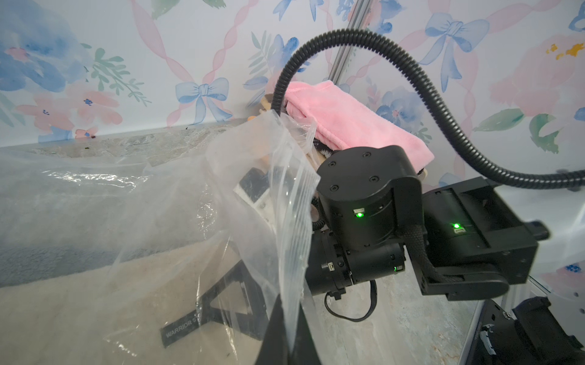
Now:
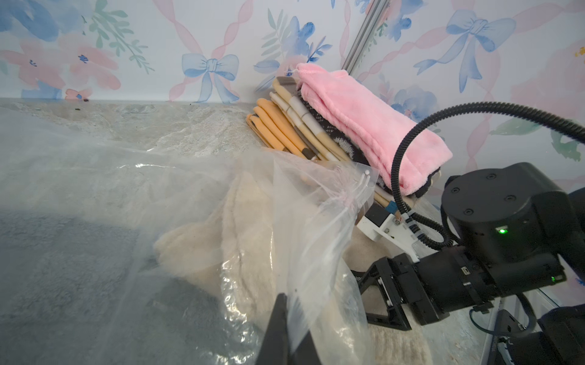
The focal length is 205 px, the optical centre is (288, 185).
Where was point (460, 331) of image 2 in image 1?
[445, 323]
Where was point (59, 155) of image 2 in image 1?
[75, 194]
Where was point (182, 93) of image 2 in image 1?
[178, 119]
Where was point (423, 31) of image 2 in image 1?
[404, 34]
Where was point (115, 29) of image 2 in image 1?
[113, 73]
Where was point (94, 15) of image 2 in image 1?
[94, 63]
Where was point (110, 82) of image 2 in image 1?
[113, 118]
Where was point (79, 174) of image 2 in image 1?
[93, 209]
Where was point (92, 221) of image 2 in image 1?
[108, 251]
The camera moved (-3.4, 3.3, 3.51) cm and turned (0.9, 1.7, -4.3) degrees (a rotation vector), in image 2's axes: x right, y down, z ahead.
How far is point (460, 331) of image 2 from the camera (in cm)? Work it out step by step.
Same point in image 1: (445, 323)
Lens distortion: small, but non-square pixels can throw off triangulation
Depth by eye ~ 35.2 cm
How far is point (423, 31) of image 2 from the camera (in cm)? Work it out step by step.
Same point in image 1: (404, 34)
Lens distortion: small, but non-square pixels can throw off triangulation
Depth by eye ~ 59.8 cm
